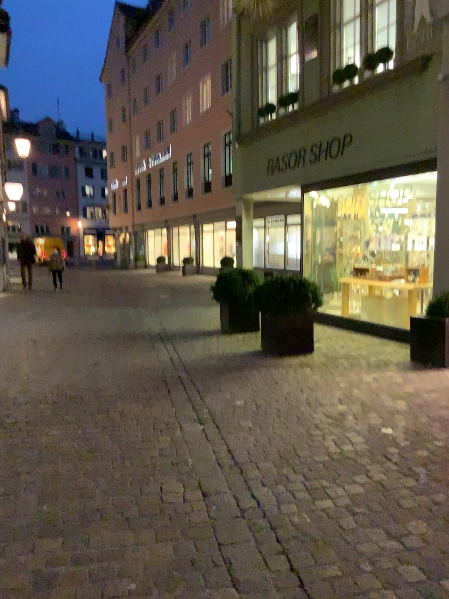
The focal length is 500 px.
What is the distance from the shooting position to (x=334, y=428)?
11.6ft

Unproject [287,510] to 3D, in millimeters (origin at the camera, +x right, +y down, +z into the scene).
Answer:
(318, 1076, 2455)

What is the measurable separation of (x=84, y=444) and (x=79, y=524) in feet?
3.11

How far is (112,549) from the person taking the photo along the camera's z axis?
2111 millimetres

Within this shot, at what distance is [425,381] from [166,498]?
120 inches

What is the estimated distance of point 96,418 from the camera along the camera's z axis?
12.2ft

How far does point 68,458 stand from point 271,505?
1.28m

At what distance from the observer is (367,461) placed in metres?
2.99

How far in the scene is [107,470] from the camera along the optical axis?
285 cm

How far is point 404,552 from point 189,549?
916 millimetres

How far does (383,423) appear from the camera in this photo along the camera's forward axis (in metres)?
3.59

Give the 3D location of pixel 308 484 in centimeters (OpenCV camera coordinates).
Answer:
(47, 105, 271)

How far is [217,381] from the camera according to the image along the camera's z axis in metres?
4.78

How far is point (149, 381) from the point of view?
4.77m

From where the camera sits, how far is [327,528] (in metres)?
2.29

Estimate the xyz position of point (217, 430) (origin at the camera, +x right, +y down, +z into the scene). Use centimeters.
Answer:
(-4, 98, 353)

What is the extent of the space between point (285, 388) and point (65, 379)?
2.11 meters
